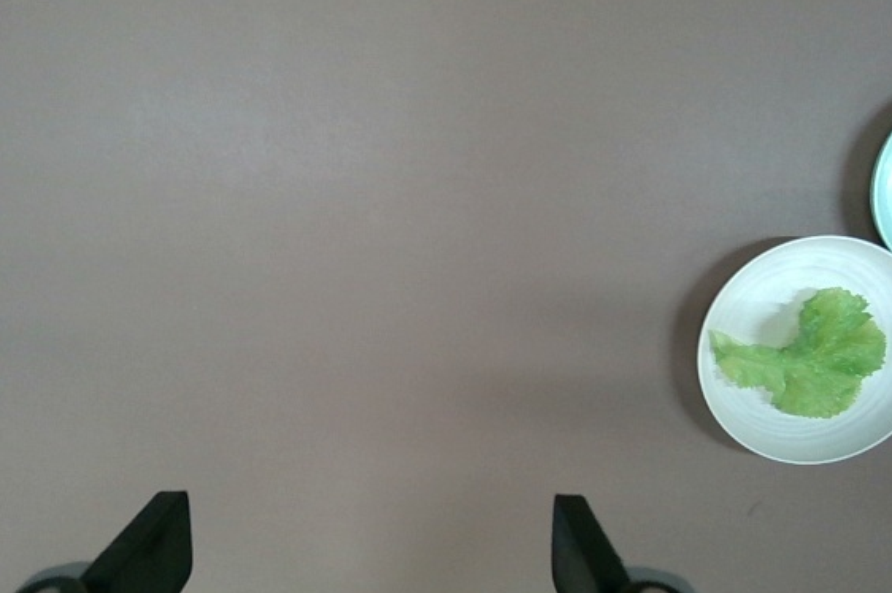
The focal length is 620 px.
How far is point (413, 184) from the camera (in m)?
0.606
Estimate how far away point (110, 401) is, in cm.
65.3
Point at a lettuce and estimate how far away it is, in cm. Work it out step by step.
Pixel: (811, 376)
Edges: (740, 386), (881, 332)
Size in pixels = √((881 − 740)² + (386 − 332)²) = 151 px
Real size ≈ 14.2 cm
Distance = focal length × real size ÷ size in pixels = 620 × 14.2 ÷ 151 = 58.3 cm
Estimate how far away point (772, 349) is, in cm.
60.6
